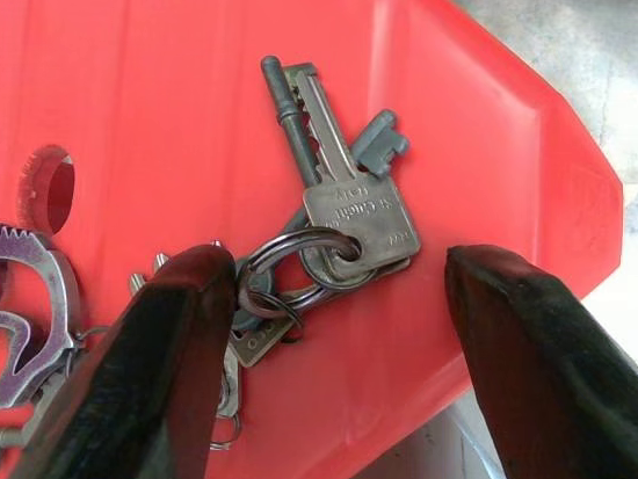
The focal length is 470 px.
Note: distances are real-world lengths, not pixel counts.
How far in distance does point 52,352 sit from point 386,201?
0.099 metres

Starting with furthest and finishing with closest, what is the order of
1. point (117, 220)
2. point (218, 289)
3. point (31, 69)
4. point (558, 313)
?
point (31, 69) > point (117, 220) > point (218, 289) > point (558, 313)

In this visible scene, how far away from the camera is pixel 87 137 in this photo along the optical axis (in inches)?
5.76

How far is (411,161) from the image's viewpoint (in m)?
0.104

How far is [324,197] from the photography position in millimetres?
99

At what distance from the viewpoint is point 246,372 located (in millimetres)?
113

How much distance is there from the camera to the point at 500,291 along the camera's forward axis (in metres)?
0.076

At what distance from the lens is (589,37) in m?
0.486

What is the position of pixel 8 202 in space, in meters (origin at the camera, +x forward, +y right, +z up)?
(0.158, -0.103, 0.012)

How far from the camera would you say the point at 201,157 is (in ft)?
0.416

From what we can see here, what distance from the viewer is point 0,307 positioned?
150 millimetres

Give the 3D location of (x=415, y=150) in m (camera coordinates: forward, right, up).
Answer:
(0.104, 0.021, 0.020)

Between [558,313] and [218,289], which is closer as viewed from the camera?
[558,313]

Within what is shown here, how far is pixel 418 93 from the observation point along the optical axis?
0.106 m

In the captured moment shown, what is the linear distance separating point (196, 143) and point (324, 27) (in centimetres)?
4.5

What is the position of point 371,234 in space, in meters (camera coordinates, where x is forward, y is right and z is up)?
(0.099, 0.011, 0.001)

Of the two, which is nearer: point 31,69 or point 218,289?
point 218,289

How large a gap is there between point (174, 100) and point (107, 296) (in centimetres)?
5.9

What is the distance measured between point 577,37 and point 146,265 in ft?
1.749

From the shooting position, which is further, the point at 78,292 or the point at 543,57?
the point at 543,57

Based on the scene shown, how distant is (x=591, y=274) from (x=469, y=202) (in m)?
0.031

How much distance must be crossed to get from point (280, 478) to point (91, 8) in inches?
5.87

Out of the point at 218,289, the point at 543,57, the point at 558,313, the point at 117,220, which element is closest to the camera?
the point at 558,313
